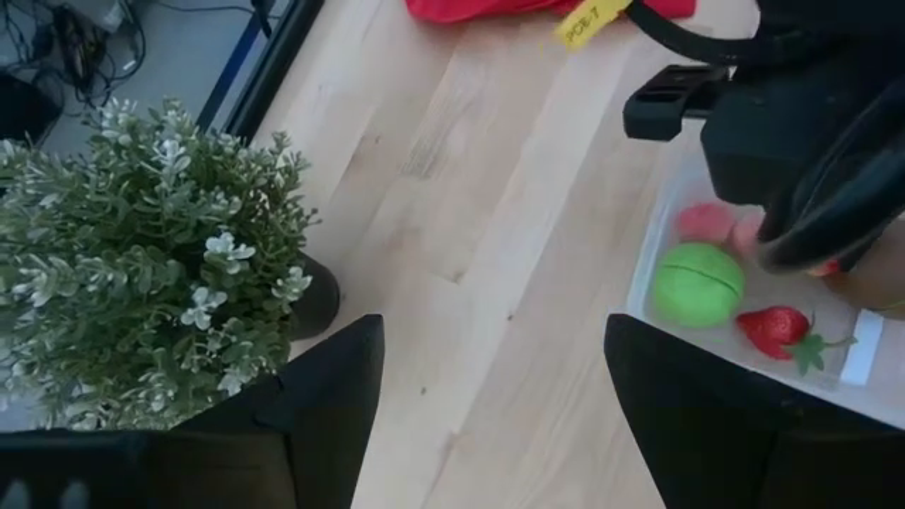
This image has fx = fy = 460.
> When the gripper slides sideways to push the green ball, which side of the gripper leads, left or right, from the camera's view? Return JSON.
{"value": "right"}
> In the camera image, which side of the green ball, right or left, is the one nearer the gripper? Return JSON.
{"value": "left"}
